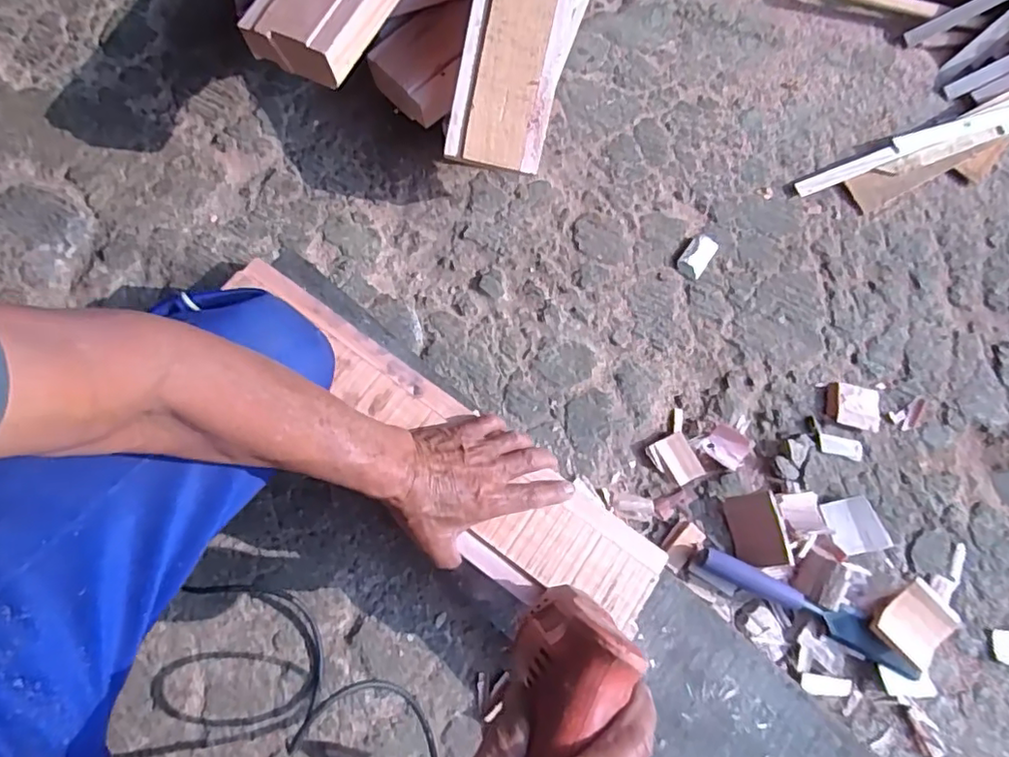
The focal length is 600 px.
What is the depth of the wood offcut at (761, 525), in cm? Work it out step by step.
Opposite edges: (745, 493), (768, 569)
Real size ≈ 8.6 cm
Size in pixels = √((768 − 745)² + (569 − 493)²) = 79 px
Distance from the camera = focal length × real size / size in pixels = 600 × 8.6 / 79 = 65.3 cm
